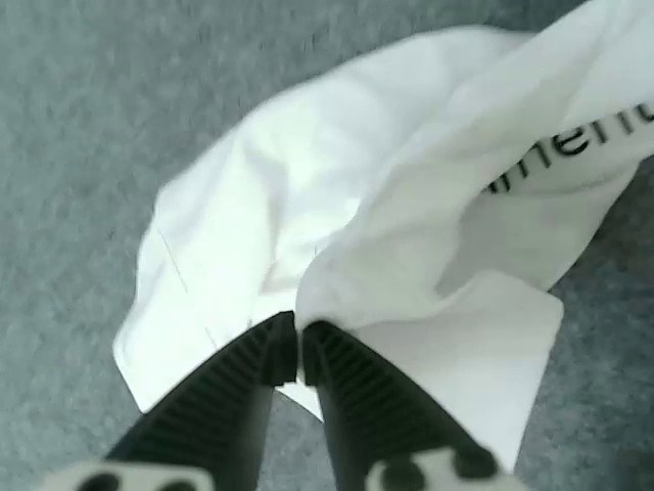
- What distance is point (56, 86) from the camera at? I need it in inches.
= 12.3
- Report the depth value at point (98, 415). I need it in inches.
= 11.7
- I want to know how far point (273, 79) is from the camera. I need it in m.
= 0.251
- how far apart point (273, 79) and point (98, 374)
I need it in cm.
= 21.3
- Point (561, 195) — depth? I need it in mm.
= 180
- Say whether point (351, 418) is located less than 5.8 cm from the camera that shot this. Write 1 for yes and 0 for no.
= 0
